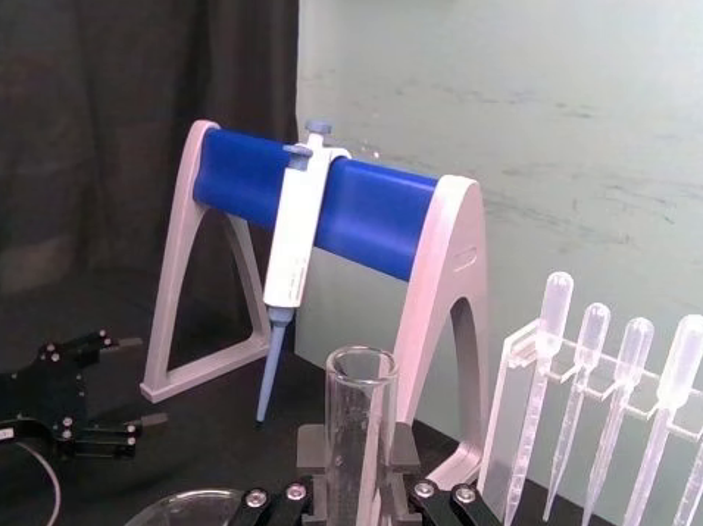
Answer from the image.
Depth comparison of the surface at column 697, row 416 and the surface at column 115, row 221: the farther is the surface at column 115, row 221.
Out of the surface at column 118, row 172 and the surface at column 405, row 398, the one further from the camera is the surface at column 118, row 172.
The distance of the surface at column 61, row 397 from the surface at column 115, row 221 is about 50.6 cm.
